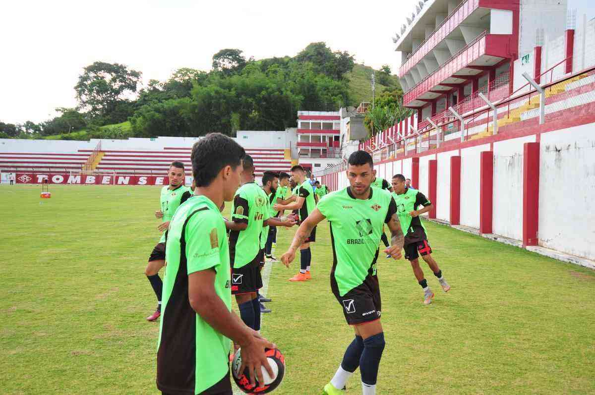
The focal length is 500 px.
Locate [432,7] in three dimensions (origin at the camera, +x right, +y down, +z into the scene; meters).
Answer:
(10.75, -15.16, 40.00)

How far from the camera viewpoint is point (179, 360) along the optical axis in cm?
227

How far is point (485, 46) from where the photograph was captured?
29812 millimetres

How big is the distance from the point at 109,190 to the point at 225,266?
51633 mm

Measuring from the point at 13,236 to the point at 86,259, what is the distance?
5571mm

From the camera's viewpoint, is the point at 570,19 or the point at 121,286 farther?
the point at 570,19

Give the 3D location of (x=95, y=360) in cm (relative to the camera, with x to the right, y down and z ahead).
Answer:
(-199, 160, 493)

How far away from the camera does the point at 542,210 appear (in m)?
12.2

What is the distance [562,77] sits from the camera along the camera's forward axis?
11.4 m

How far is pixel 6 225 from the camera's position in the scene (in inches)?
706

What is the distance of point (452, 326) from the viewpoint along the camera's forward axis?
6223mm

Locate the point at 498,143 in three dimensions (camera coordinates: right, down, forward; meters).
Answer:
(5.99, -1.60, 14.93)

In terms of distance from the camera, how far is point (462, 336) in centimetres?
582

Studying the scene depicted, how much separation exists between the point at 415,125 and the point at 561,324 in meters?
37.1

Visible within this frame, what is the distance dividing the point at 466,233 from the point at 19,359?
47.8ft

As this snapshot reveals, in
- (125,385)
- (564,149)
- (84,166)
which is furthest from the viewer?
(84,166)

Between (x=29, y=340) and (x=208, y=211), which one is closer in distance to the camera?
(x=208, y=211)

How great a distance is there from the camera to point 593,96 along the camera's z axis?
1073cm

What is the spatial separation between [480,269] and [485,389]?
6395 mm

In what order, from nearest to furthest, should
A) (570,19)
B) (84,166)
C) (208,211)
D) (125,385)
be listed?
(208,211) < (125,385) < (570,19) < (84,166)

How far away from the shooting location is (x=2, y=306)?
23.1 ft

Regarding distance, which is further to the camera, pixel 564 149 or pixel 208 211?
pixel 564 149

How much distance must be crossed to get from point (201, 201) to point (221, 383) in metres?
0.83
